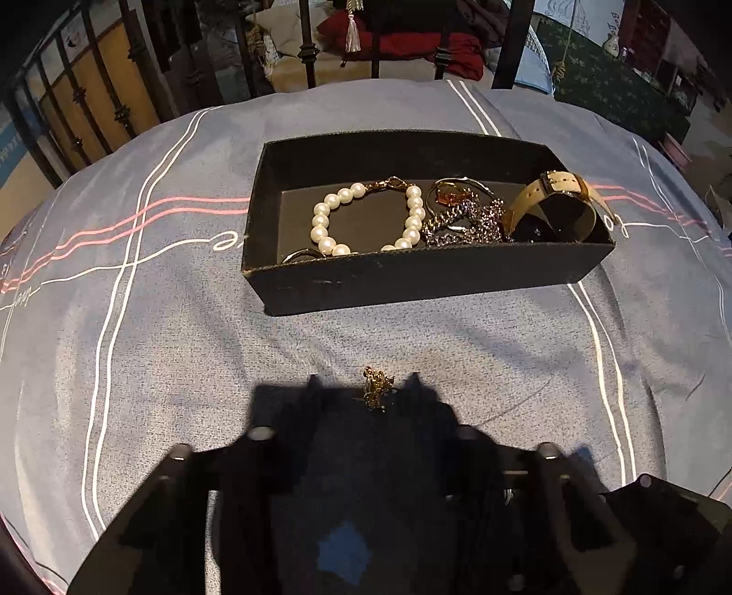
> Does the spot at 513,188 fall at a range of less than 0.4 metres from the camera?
yes
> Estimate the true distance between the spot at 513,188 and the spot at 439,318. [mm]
The distance is about 131 millimetres.
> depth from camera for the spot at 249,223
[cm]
It's about 11.1 centimetres away.
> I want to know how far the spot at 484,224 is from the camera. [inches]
Around 6.1 inches.
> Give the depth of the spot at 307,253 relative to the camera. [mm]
I'd estimate 150 millimetres.
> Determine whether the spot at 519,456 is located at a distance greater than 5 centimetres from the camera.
yes
